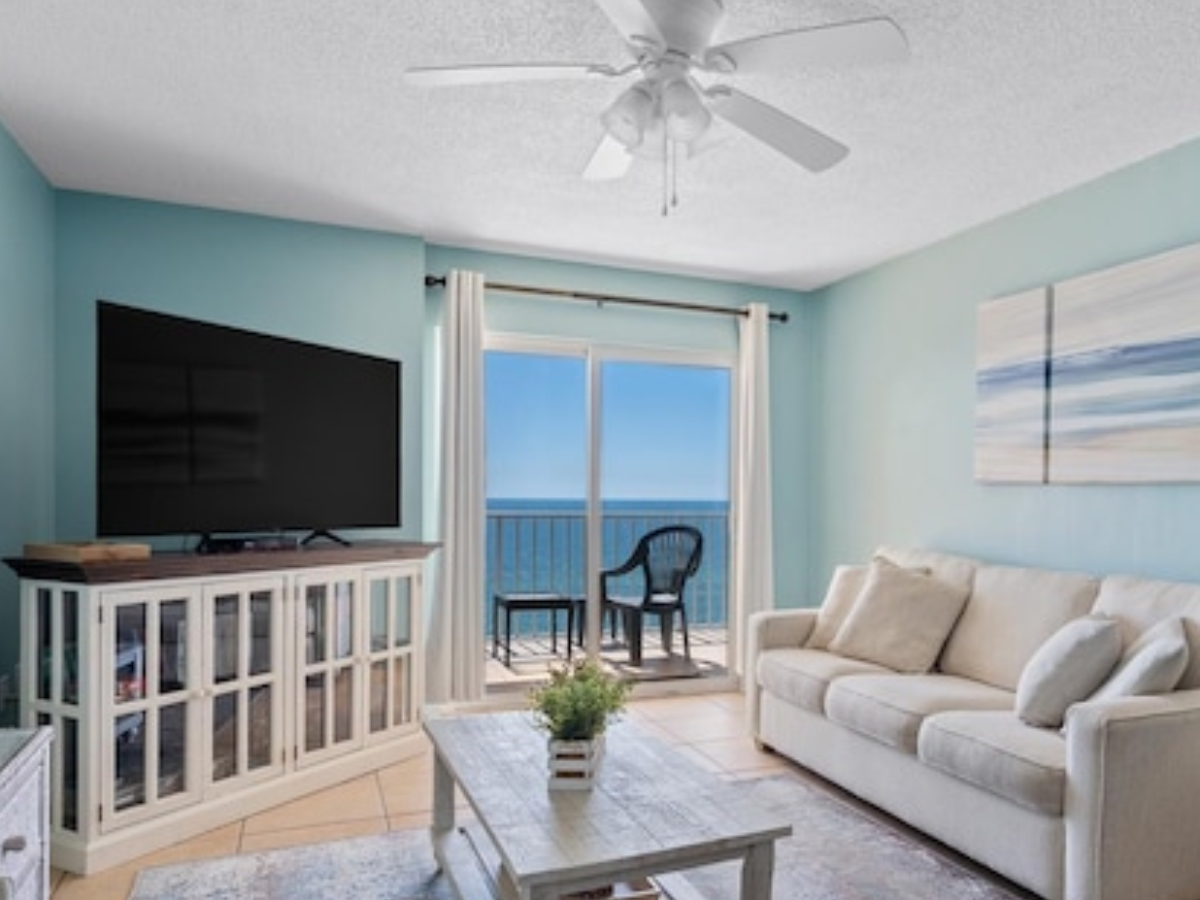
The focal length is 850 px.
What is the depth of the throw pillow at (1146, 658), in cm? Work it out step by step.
Edge pixels: (1178, 617), (1113, 699)
Real size ≈ 31.3 cm
Size in the image = √((1178 - 1113)² + (699 - 617)²) = 105 px
Distance = focal length · real size / size in the image = 850 · 31.3 / 105 = 253.4 cm
